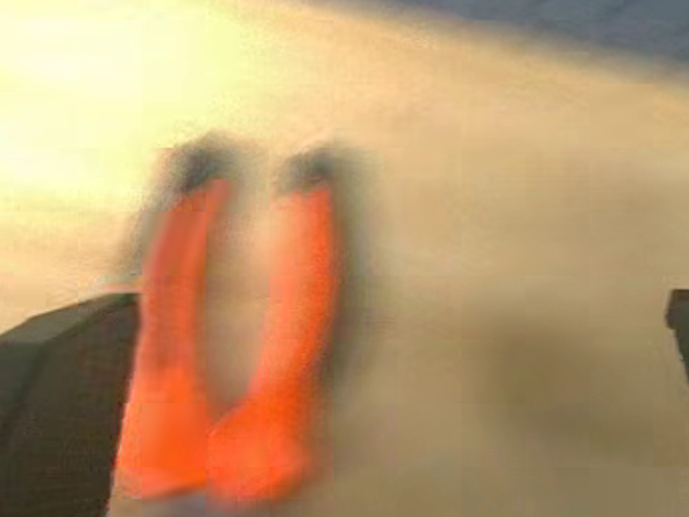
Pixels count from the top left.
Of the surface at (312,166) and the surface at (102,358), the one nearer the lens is the surface at (102,358).
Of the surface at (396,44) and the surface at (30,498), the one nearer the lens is the surface at (30,498).
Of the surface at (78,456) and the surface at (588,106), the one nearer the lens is the surface at (78,456).
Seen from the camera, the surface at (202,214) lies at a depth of 21 centimetres.
